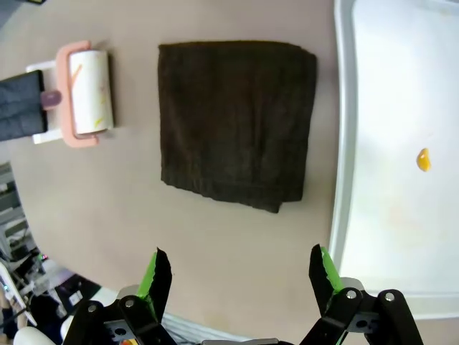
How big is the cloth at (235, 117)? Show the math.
True span ≈ 16.9 cm
Opposite edges: (232, 202), (238, 40)
Span in the image = √((238 - 232)² + (202 - 40)²) = 162 px
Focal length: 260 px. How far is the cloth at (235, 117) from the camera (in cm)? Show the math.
Distance = focal length × true span / span in the image = 260 × 16.9 / 162 = 27.1 cm
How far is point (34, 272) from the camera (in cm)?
168.1
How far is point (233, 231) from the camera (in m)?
0.309
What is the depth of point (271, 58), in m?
0.224
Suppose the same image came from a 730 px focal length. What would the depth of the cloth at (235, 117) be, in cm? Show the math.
Distance = focal length × true span / span in the image = 730 × 16.9 / 162 = 76.2 cm
